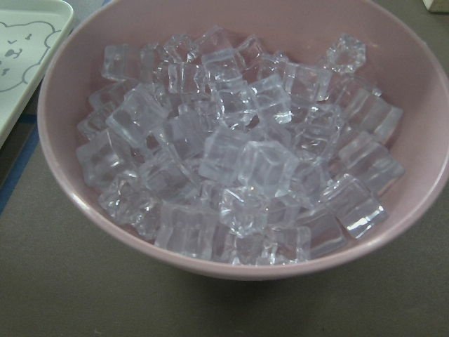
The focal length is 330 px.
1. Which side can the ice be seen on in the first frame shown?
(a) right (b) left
(a) right
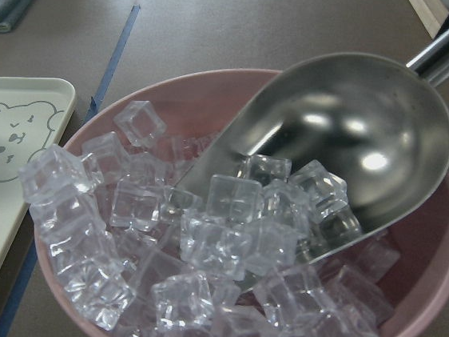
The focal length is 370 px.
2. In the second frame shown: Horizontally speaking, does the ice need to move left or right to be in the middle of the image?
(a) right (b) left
(a) right
